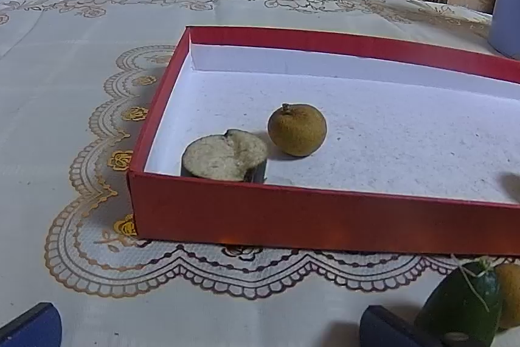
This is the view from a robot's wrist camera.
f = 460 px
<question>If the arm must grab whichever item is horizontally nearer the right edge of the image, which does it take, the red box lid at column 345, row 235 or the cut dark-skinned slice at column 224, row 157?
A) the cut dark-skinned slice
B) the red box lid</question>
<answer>B) the red box lid</answer>
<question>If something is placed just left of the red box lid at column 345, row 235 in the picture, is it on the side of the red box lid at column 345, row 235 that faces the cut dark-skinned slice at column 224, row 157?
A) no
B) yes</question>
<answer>B) yes</answer>
